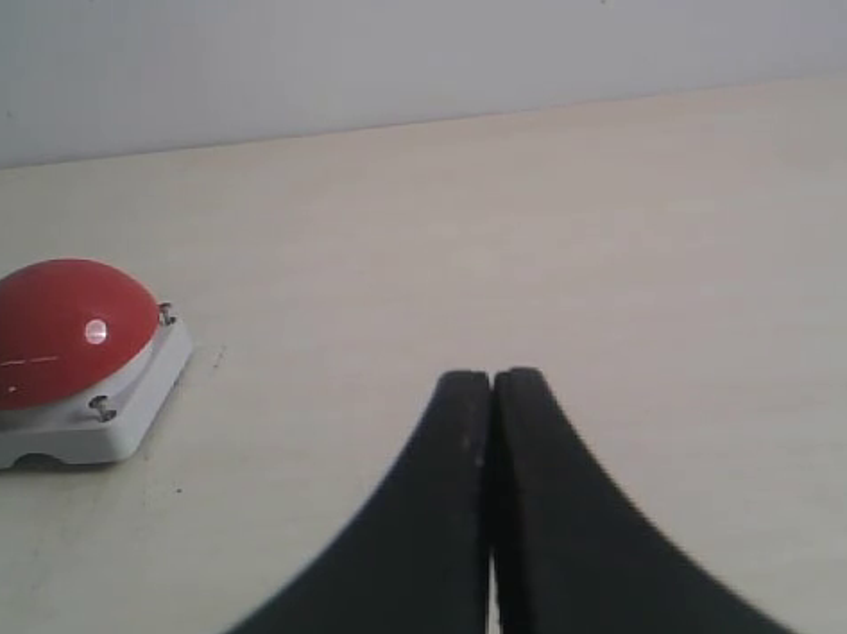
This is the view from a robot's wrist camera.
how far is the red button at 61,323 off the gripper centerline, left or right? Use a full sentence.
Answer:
Centering the tool tip on the red button at 61,323 calls for a sideways translation of 18.3cm to the left.
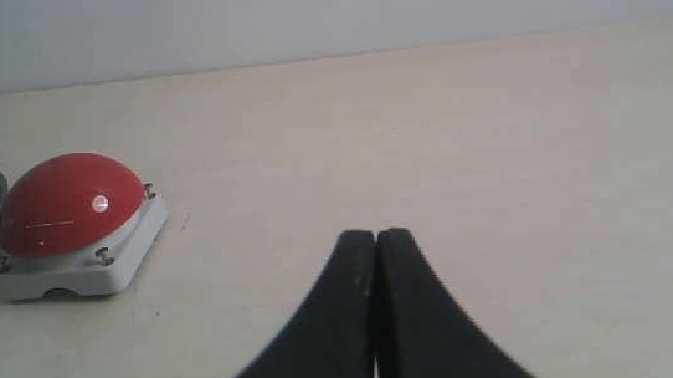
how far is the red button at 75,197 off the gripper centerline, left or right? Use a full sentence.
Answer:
Centering the tool tip on the red button at 75,197 calls for a sideways translation of 18.4cm to the left.
